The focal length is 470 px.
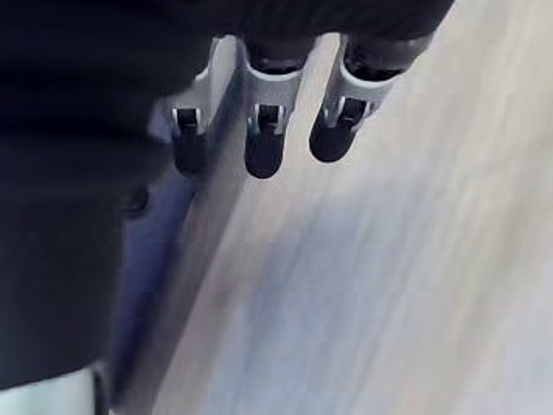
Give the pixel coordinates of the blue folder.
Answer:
(154, 285)

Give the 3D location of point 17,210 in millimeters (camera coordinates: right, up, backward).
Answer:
(-24, 0, -42)

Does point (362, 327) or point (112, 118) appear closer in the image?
point (112, 118)

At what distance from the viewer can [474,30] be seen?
7.81 inches

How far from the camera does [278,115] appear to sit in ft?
0.507

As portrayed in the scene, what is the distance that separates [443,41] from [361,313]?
0.111m

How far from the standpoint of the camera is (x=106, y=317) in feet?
0.190

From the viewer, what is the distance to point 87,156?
47 mm

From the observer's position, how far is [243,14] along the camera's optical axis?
6.9 centimetres

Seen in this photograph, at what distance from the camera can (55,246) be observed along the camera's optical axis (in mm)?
46

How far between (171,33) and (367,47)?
0.072m

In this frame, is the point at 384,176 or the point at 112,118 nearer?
the point at 112,118

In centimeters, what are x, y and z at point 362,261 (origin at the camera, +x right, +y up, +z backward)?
(3.4, -2.3, -19.7)

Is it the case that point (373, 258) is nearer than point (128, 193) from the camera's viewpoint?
No

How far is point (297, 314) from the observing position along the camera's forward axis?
0.217 m

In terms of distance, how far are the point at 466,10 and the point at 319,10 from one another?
15.3 centimetres

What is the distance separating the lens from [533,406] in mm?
121

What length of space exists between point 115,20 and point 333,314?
0.169 metres
